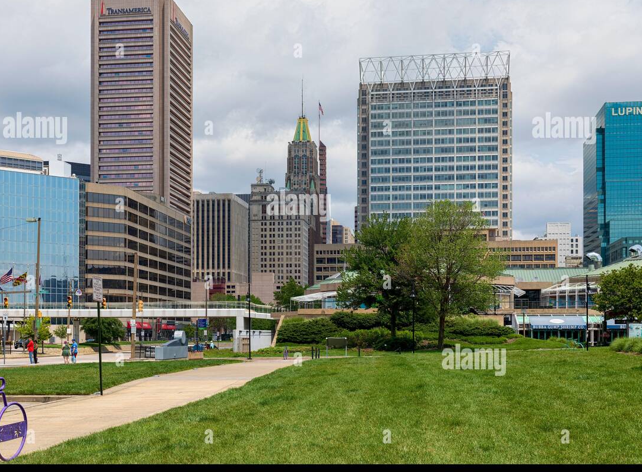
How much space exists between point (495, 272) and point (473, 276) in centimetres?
174

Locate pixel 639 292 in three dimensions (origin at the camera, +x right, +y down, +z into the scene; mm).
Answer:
(30553, 5468, 70864)

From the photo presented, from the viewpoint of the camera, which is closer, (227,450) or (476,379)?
(227,450)

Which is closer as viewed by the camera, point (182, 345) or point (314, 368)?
point (314, 368)

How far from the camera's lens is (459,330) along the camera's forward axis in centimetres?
7368

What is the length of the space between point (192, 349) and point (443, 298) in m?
20.6

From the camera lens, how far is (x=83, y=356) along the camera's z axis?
210 feet

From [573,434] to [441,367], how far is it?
55.4 ft

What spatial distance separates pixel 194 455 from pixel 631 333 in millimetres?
48531

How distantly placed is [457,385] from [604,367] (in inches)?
241

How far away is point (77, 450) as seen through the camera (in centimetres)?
1100

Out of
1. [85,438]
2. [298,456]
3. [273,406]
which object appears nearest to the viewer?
[298,456]

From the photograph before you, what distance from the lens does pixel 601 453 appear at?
10308mm

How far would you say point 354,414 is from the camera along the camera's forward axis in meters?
14.9

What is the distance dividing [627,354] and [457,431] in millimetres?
21813

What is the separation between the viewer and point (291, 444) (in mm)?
11417

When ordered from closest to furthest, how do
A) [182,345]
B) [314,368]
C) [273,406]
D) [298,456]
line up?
[298,456], [273,406], [314,368], [182,345]

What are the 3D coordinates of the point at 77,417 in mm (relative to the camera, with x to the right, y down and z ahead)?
(-5438, 4061, 16137)

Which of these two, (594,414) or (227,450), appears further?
(594,414)

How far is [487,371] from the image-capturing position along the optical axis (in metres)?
25.2

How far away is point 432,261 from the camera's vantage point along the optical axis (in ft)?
188

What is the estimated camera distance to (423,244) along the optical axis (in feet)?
189

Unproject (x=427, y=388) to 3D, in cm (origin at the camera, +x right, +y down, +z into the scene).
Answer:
(283, 407, 1956)
